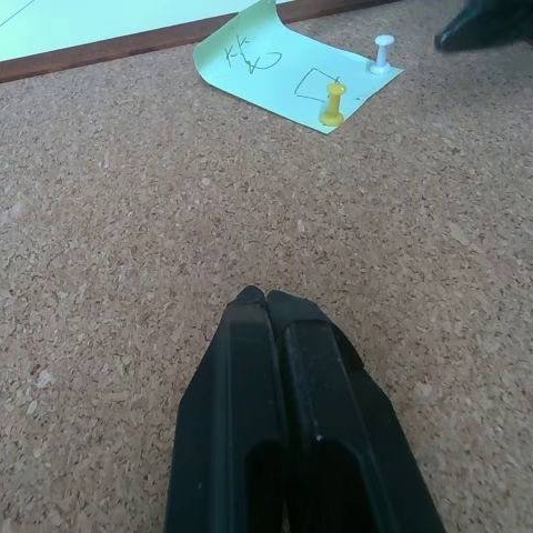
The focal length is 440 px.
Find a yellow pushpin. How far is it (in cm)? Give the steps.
Location: (331, 117)
Edge pixels: (331, 126), (334, 83)
Apparent size = sqrt((334 - 331)**2 + (126 - 83)**2) = 43 px
Actual size ~ 1.5 cm
Distance from the camera = focal length * actual size / apparent size = 440 * 1.5 / 43 = 15.3 cm
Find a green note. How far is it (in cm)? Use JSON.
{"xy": [257, 60], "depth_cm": 18.2}
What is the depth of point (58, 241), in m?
0.133
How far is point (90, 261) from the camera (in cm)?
12.6
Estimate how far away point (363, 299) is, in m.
0.106
